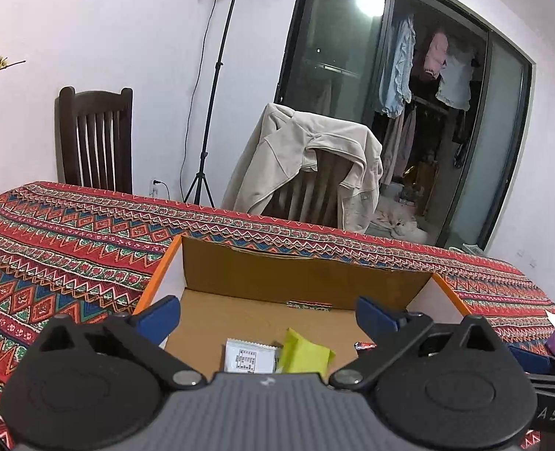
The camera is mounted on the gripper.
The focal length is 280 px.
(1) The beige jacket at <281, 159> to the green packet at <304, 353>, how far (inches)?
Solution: 34.2 inches
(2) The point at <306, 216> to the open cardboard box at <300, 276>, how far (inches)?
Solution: 33.4 inches
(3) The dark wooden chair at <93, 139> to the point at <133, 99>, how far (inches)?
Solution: 12.9 inches
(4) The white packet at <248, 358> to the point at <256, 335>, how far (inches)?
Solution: 1.7 inches
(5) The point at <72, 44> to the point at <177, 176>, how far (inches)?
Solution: 44.6 inches
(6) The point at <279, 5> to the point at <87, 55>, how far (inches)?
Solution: 52.9 inches
